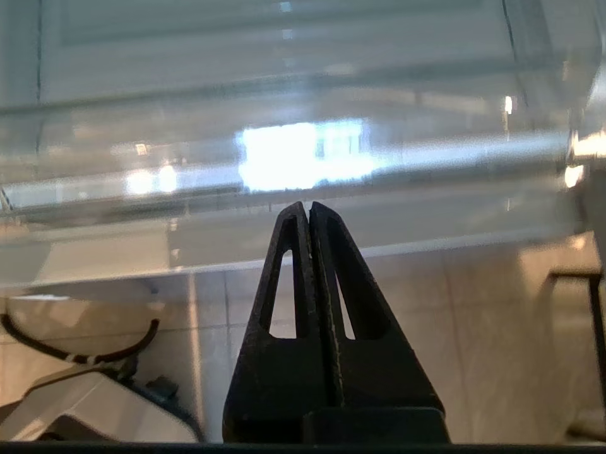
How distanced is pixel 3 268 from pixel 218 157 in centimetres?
21.7

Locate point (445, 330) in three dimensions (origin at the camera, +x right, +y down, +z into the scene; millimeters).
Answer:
(360, 264, 1080)

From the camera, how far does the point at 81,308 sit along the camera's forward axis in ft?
3.52

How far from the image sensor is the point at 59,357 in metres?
1.04

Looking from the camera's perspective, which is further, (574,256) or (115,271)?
(574,256)

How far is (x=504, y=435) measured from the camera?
1045 mm

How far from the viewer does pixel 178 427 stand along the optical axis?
2.679 feet

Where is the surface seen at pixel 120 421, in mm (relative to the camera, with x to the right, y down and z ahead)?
(-365, 386, 783)

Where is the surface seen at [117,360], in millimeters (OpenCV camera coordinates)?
(-494, 355, 1047)

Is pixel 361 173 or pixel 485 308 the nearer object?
pixel 361 173

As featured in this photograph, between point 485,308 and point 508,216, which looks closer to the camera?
point 508,216

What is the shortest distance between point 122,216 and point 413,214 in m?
0.25

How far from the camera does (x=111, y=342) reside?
3.487ft

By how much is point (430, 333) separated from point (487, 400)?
21.0cm

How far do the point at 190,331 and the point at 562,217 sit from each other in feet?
3.07

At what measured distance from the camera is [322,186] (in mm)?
351

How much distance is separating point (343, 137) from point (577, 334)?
1.08 metres

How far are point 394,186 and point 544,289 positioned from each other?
93.9cm

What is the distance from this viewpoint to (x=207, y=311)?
1.09 metres

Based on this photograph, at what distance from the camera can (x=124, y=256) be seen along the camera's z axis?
0.34 m

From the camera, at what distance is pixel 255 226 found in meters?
0.35
